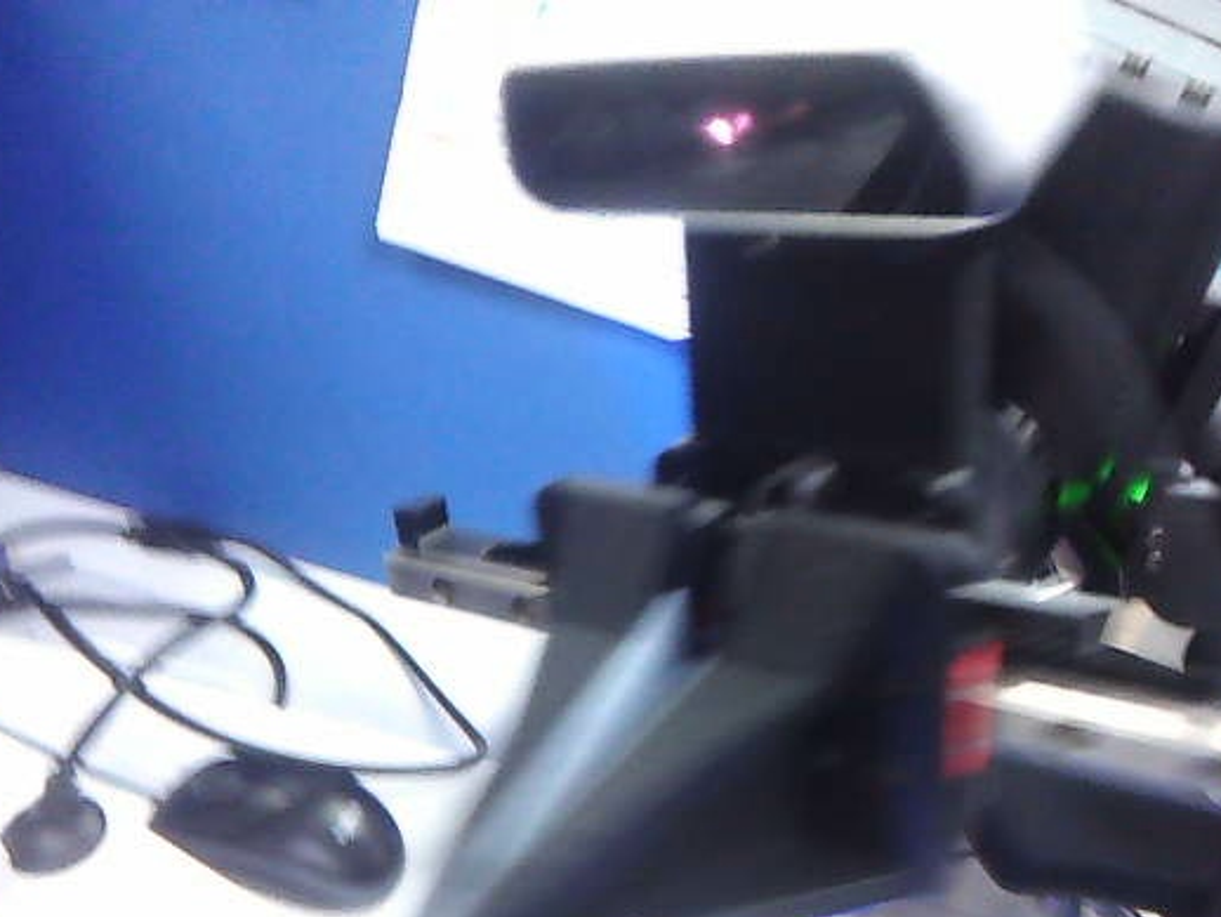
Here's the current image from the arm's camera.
The distance from the camera to the mouse at (284, 830) comes out to 17.9 inches.
A gripper closing on the mouse at (284, 830) needs an opening of about 2.3 inches.
